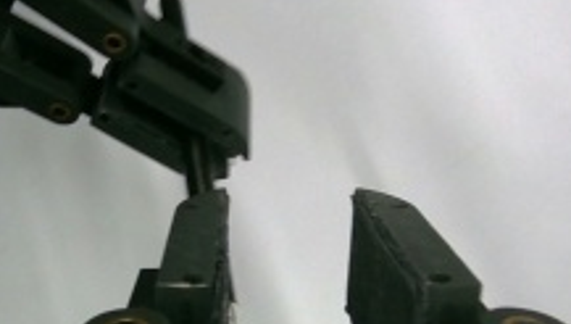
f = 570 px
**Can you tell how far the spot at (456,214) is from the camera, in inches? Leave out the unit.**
8.6

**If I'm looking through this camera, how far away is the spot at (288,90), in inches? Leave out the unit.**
9.4

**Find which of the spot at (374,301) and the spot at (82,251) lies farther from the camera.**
spot at (82,251)

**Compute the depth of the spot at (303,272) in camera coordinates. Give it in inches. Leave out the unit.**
8.4

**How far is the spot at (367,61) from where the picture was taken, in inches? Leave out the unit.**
9.5

